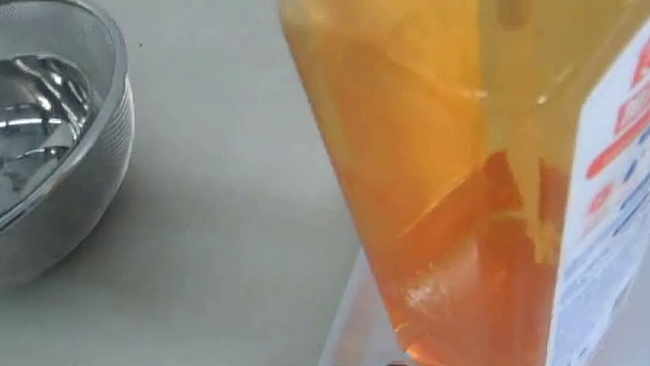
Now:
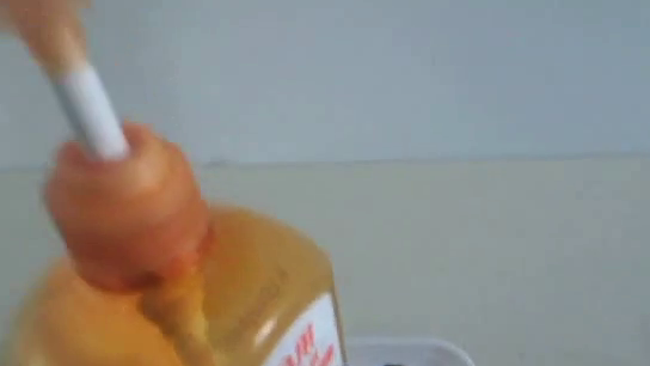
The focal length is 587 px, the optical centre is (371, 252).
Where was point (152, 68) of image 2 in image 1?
out of view
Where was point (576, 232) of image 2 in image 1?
out of view
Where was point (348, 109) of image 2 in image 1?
out of view
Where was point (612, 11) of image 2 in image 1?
out of view
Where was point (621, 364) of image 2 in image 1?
out of view
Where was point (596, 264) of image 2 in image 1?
out of view
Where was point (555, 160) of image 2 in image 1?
out of view
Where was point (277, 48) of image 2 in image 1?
out of view
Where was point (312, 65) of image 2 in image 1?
out of view
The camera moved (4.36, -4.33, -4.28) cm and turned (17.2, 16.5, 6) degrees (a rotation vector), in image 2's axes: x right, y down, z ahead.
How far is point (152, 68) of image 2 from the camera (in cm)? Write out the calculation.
In image 1: out of view, so can't triangulate
Depth by eye ~ 52.6 cm
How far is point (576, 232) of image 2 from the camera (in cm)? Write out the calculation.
In image 1: out of view, so can't triangulate
Depth by eye ~ 51.0 cm
